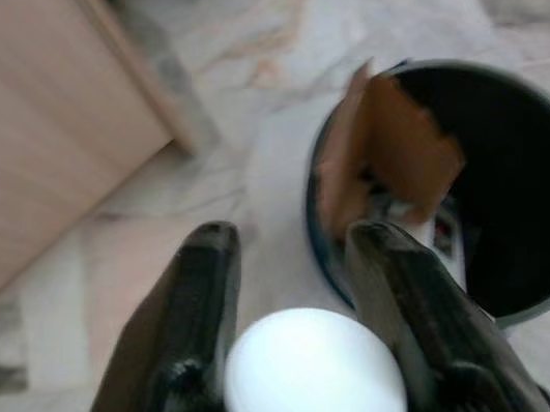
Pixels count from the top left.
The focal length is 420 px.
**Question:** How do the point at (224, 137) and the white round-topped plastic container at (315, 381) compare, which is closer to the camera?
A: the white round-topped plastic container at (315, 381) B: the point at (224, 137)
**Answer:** A

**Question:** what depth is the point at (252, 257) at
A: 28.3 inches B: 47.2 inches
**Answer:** A

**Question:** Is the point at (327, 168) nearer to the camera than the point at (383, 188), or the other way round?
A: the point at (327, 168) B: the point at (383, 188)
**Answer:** A

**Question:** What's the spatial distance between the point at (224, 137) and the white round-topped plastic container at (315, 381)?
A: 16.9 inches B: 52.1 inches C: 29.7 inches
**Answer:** C

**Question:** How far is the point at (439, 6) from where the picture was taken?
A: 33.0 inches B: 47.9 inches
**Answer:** A

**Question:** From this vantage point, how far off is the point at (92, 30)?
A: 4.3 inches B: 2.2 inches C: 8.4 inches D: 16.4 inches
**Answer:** D

